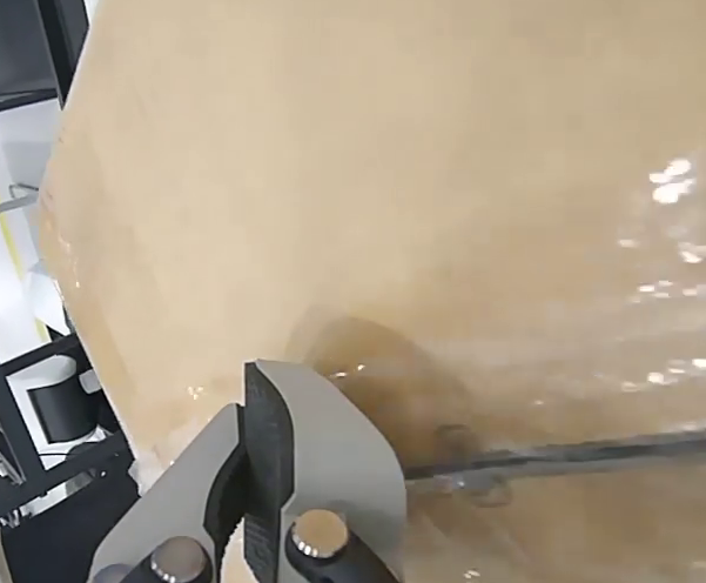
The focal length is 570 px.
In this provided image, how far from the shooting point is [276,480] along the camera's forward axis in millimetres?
96

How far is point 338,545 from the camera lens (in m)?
0.074

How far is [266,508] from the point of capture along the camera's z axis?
0.099 m

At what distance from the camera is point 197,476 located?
97 mm

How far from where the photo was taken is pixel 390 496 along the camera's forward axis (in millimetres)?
90

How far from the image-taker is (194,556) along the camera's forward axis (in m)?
0.078

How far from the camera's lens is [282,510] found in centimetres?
8.8
